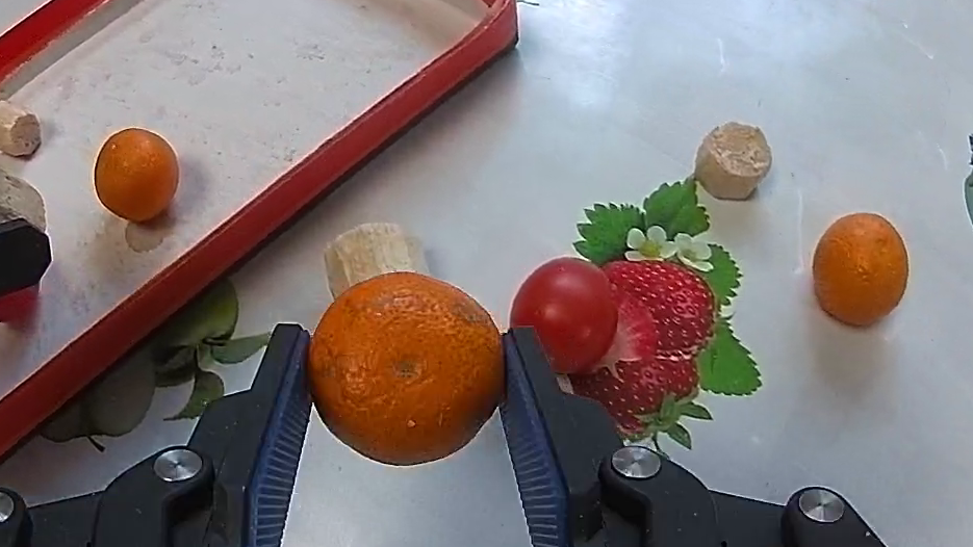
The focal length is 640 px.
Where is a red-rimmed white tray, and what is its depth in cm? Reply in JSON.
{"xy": [282, 27], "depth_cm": 29.7}
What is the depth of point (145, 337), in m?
0.21
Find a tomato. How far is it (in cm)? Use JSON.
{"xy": [566, 300], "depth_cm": 16.9}
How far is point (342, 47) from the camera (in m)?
0.28
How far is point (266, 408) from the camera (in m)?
0.09
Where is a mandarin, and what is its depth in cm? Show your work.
Position in the image: (404, 352)
Edges: (325, 313), (483, 422)
Apparent size = sqrt((483 - 325)^2 + (422 - 313)^2) = 192 px
True size ≈ 3.4 cm
Distance = focal length * true size / apparent size = 640 * 3.4 / 192 = 11.3 cm
